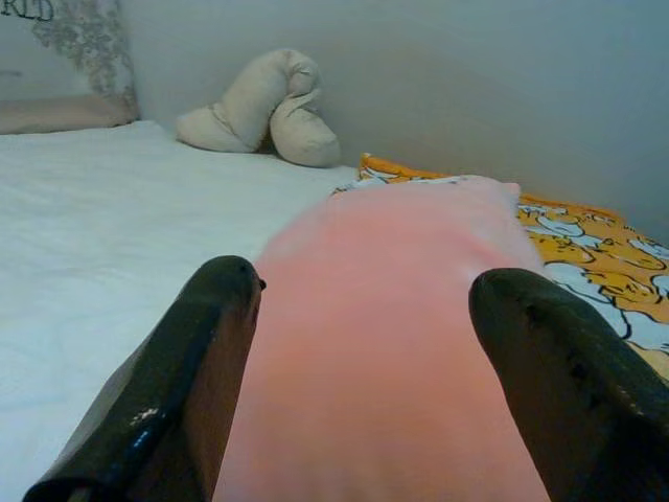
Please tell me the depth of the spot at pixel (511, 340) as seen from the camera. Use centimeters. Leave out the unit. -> 8.6
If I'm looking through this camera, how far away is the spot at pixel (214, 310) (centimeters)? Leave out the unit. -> 7.4
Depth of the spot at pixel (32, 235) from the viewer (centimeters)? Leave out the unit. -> 53.2
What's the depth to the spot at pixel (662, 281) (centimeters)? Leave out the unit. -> 75.5
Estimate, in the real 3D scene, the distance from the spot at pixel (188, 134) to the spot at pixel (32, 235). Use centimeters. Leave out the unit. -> 71.3
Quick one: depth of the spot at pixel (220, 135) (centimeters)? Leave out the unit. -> 117.7
